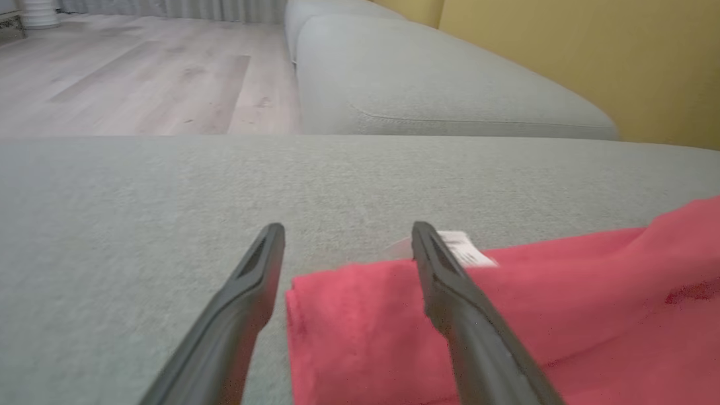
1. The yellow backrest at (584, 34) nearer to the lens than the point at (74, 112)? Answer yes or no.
yes
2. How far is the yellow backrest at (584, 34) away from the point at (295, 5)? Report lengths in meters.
1.53
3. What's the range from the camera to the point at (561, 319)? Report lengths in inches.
6
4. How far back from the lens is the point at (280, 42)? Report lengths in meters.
2.42
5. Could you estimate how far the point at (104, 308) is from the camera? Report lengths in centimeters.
13
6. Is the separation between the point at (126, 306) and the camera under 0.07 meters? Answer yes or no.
no
